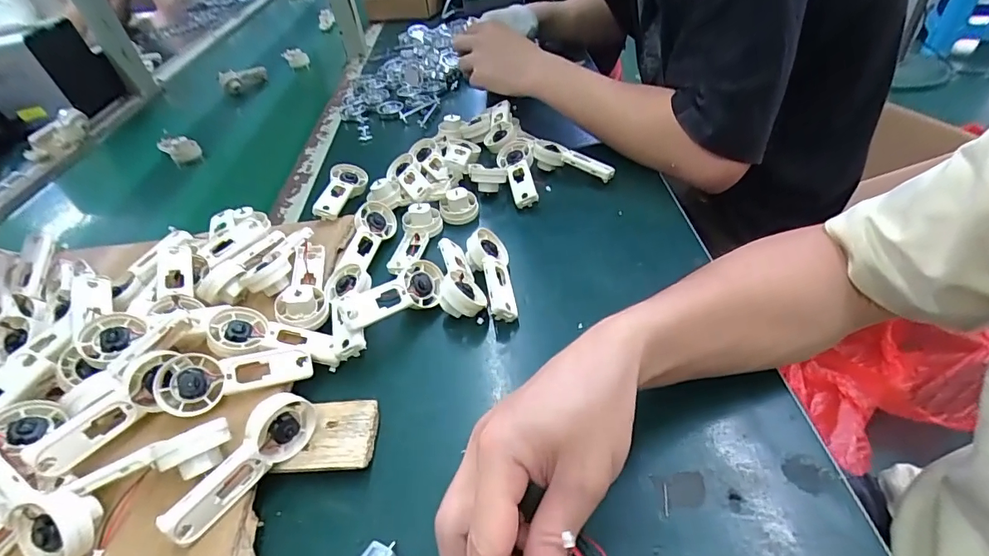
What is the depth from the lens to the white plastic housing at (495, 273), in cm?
40.7
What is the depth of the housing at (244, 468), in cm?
28.4
